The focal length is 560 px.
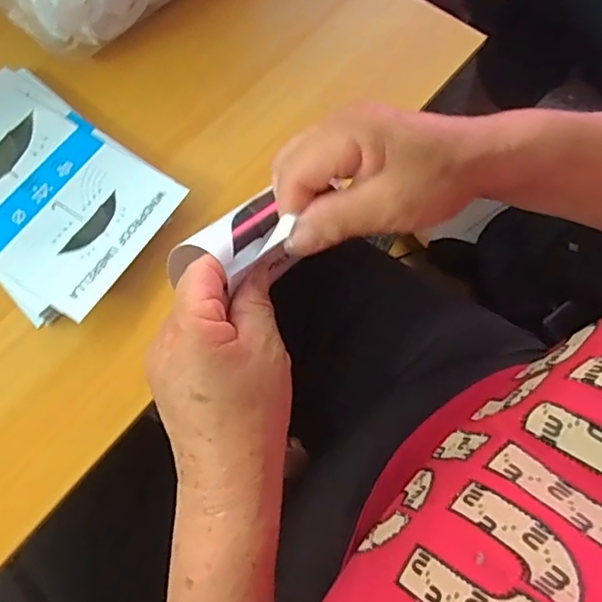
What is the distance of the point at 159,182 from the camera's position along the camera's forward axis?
15.50 inches

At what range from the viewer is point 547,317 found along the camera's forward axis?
0.759 metres

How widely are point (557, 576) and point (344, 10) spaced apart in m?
0.488

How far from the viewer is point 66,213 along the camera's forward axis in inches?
14.88

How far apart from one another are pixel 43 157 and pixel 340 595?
0.338 m

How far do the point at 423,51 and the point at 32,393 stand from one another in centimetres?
43.7

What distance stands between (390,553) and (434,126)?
0.176 meters

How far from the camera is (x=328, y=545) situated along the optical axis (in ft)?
1.312

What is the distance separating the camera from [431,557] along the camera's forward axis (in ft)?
0.733

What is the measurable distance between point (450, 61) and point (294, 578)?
435 mm

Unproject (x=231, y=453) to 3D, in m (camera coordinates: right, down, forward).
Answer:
(-0.030, 0.060, 0.238)

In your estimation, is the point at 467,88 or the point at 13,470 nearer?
the point at 13,470

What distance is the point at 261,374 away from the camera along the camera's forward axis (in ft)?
0.812

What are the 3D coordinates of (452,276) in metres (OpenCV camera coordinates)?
(0.196, -0.040, 0.771)

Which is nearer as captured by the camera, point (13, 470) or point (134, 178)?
point (13, 470)

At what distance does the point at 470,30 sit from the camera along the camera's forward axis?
50.2 centimetres

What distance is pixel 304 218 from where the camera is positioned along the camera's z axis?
252mm

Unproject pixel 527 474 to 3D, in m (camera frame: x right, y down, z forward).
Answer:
(0.084, 0.063, 0.235)

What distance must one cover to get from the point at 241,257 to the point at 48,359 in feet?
0.547

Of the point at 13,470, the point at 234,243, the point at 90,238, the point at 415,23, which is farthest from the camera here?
the point at 415,23

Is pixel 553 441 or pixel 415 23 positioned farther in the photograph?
pixel 415 23

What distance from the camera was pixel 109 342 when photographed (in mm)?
360

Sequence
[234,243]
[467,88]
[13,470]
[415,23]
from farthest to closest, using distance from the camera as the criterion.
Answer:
[467,88] > [415,23] > [13,470] > [234,243]
